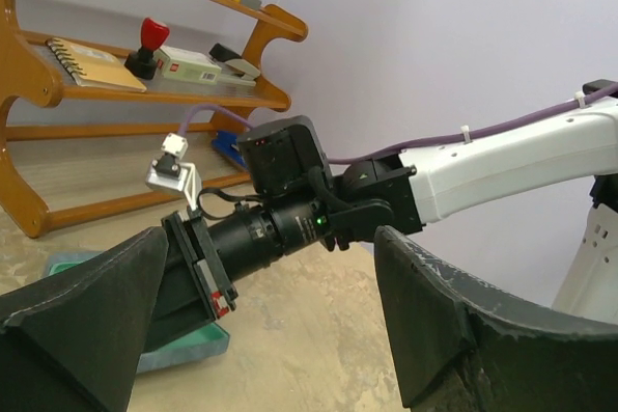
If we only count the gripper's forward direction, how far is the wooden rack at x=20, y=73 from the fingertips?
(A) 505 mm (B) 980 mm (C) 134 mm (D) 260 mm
(D)
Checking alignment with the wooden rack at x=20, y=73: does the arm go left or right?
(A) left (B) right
(A)
